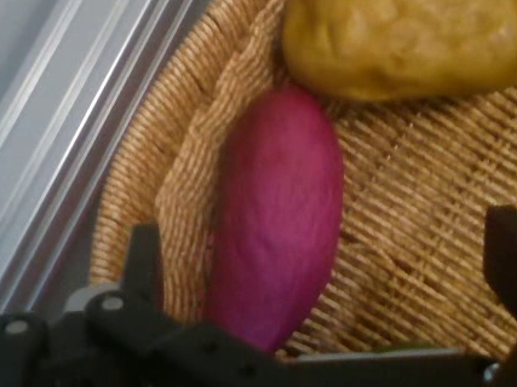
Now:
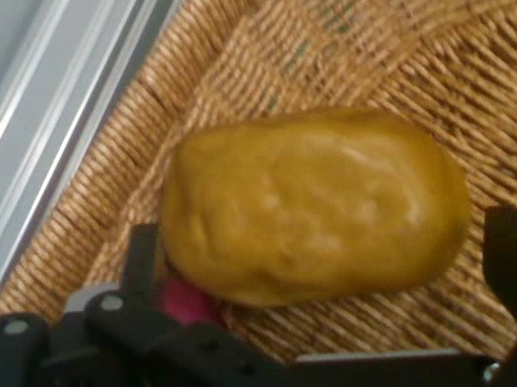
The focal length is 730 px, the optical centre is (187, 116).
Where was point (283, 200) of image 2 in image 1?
[400, 13]
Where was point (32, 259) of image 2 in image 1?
[185, 53]
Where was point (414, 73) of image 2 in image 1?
out of view
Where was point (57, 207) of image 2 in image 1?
[207, 13]
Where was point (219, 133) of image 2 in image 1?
out of view
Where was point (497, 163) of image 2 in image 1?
out of view
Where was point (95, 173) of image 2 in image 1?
out of view
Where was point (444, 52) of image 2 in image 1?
out of view
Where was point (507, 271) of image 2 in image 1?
on the gripper
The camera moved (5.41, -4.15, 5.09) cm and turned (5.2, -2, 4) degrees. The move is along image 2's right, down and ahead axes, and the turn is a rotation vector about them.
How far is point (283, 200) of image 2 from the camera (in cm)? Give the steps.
In image 1: (400, 13)
Lens distortion: small
Without the rotation = (400, 13) rotated by (-5.2, 2, -4) degrees = (420, 64)
Parallax in x = 420 - 283 = 137 px
Pixels from centre = 420 - 187 = 233 px
Depth = (focal length * move right - pixels from centre * move ahead) / parallax = (730 * 5.41 - 233 * 5.09) / 137 = (3949.3 - 1185.97) / 137 = 2763.33 / 137 = 20.2 cm
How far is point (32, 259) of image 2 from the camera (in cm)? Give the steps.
In image 1: (185, 53)
Lens distortion: small
Without the rotation = (185, 53) rotated by (-5.2, 2, -4) degrees = (208, 119)
Parallax in x = 208 - 32 = 176 px
Pixels from centre = 208 - 187 = 21 px
Depth = (focal length * move right - pixels from centre * move ahead) / parallax = (730 * 5.41 - 21 * 5.09) / 176 = (3949.3 - 106.89) / 176 = 3842.41 / 176 = 21.8 cm
